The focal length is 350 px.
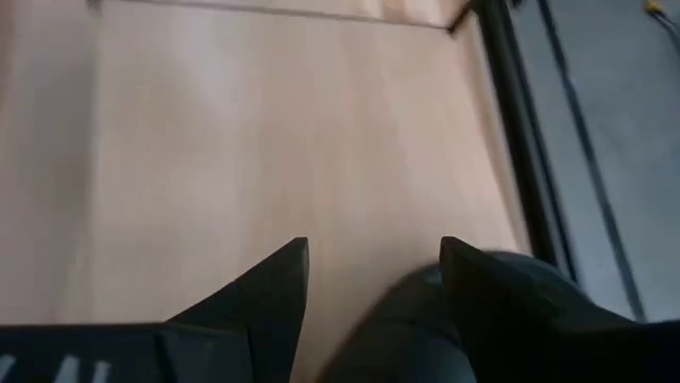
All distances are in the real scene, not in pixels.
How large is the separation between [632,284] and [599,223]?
26.2cm

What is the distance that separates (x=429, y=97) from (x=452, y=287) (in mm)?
134

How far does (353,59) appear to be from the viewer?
19.3 cm

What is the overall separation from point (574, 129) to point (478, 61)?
1594 millimetres

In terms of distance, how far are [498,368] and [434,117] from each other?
0.486ft

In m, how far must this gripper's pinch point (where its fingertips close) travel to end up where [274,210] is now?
0.063

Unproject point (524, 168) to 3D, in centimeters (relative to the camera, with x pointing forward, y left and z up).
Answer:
(23.6, -12.2, 1.6)

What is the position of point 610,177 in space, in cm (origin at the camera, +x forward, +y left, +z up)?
(152.9, -117.9, 6.7)

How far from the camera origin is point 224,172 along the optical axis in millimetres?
152

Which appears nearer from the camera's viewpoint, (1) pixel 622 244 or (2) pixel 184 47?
(2) pixel 184 47

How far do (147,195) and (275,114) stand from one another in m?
0.067

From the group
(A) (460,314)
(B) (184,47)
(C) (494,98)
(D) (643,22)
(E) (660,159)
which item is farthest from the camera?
(D) (643,22)

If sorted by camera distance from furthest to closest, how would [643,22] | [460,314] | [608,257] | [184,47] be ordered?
[643,22] → [608,257] → [184,47] → [460,314]

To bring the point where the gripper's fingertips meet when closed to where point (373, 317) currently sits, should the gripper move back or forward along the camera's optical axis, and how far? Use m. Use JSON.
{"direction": "forward", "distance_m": 0.043}

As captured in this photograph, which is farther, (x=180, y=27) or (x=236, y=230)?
(x=180, y=27)

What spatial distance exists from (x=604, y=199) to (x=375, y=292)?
1739mm

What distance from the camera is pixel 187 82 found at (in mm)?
160

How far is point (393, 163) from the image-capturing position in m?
0.180

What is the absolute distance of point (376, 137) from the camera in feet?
0.595

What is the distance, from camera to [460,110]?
0.204m

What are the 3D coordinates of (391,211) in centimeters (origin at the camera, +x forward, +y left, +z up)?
(17.1, -2.2, -0.9)

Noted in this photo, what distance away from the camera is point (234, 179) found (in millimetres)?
153

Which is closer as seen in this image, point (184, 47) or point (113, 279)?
point (113, 279)

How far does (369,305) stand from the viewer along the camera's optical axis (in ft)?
0.505

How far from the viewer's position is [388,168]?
7.00 inches

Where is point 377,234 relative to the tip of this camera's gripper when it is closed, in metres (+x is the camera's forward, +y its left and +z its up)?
(0.056, -0.004, -0.002)

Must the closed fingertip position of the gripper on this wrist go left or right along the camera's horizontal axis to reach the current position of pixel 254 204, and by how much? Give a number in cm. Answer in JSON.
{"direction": "left", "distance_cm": 5.1}
